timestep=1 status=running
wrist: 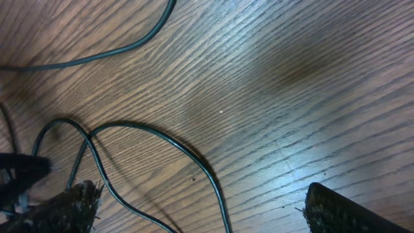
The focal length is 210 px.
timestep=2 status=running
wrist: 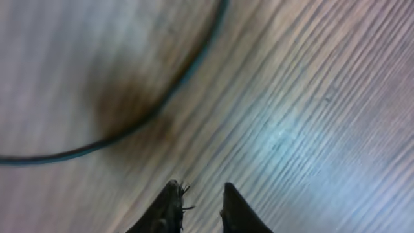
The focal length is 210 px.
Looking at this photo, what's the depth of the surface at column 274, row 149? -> approximately 13.6 centimeters
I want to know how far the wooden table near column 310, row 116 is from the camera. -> approximately 13.3 centimeters
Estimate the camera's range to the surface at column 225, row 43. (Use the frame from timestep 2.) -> approximately 11.2 centimeters
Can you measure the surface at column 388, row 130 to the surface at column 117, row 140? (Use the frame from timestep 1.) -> approximately 21.6 centimeters
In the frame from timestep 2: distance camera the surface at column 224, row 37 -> approximately 11.1 centimeters
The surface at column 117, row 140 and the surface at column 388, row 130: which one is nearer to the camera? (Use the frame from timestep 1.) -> the surface at column 388, row 130
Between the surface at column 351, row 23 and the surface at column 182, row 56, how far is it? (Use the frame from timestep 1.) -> approximately 10.9 centimeters
